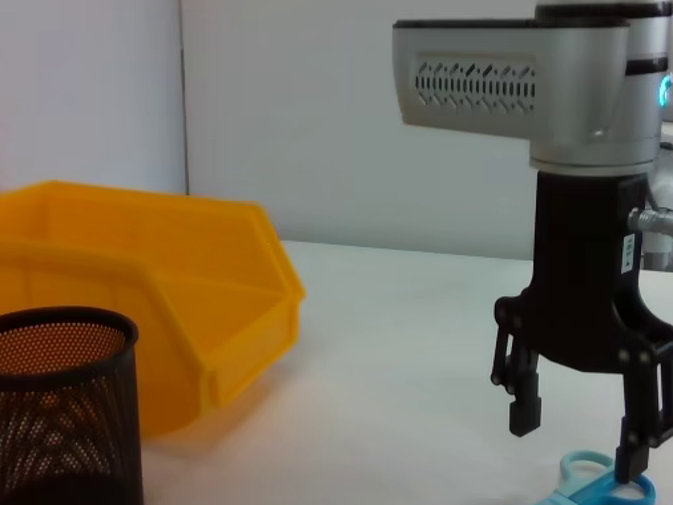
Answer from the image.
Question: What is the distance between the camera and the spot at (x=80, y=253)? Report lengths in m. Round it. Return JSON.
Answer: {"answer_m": 0.45}

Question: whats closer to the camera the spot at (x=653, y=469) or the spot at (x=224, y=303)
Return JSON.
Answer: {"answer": "spot at (x=653, y=469)"}

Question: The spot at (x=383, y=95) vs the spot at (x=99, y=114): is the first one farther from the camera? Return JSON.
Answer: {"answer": true}

